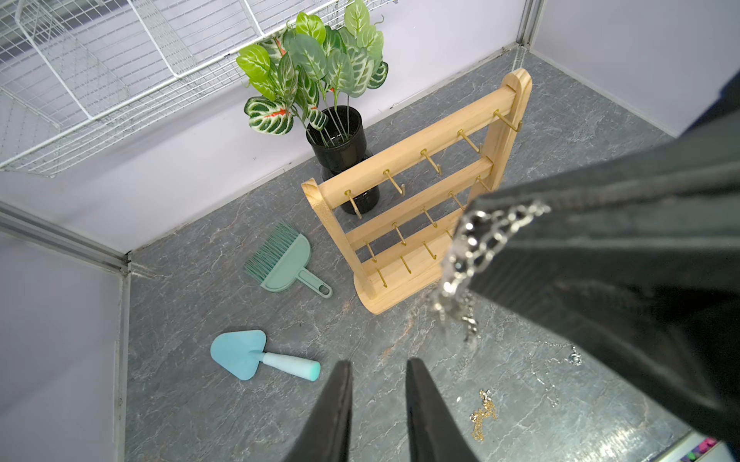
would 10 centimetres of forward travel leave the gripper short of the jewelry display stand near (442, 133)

Yes.

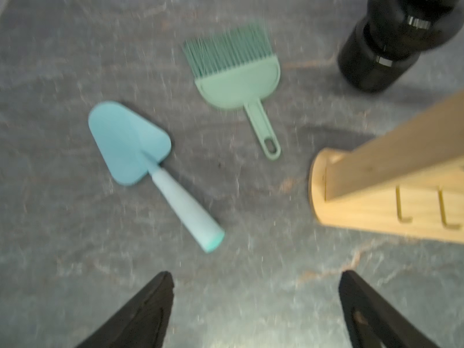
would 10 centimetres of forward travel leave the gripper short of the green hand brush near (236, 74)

Yes.

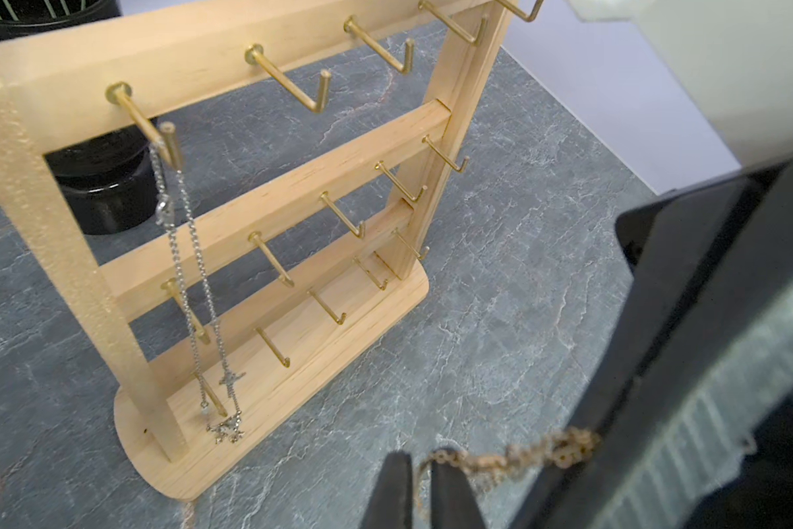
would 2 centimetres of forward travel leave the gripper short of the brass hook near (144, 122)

Yes.

